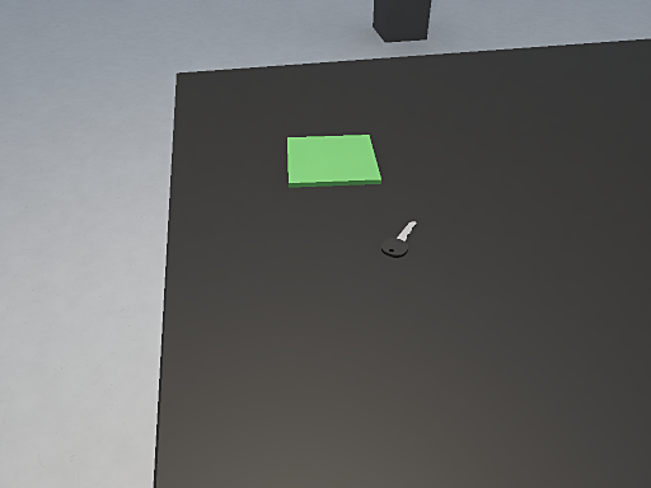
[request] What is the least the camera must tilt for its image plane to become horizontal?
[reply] 50 degrees
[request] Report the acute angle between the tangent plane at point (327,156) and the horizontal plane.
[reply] 0 degrees
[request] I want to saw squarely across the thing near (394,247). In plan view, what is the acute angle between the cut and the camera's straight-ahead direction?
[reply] 58 degrees
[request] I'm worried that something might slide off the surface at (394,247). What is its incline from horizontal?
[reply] 1 degree
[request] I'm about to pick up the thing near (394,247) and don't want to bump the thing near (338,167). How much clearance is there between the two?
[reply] 6.4 centimetres
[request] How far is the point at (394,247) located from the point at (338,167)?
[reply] 12.3 centimetres
